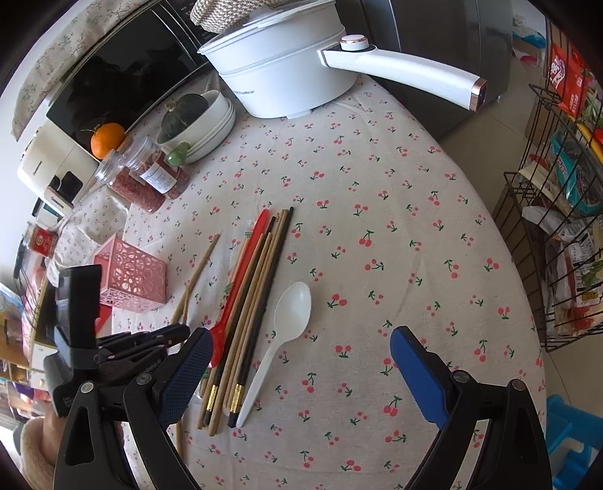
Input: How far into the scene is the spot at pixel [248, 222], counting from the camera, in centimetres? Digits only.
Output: 26.9
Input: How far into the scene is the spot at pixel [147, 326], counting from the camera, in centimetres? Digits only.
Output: 28.0
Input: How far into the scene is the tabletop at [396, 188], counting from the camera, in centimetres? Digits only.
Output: 22.3
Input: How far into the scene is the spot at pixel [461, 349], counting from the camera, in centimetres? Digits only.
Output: 14.8
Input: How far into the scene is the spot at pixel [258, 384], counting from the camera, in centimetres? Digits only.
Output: 19.1
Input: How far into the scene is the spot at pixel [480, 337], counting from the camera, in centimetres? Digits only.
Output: 14.3
